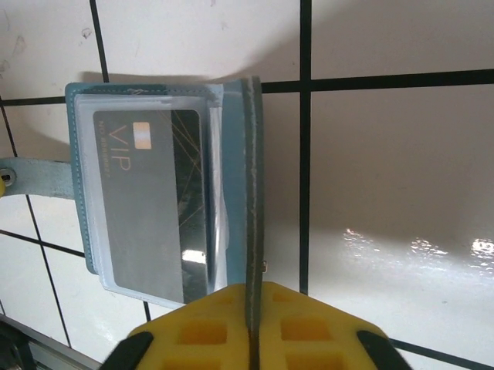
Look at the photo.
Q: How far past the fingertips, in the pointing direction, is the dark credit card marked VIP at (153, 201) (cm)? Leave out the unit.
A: 4.6
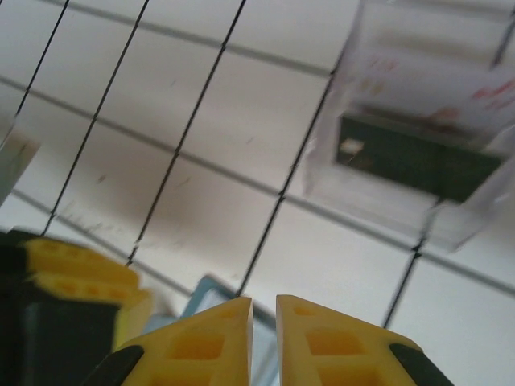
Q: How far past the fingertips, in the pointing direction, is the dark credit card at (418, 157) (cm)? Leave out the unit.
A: 10.4
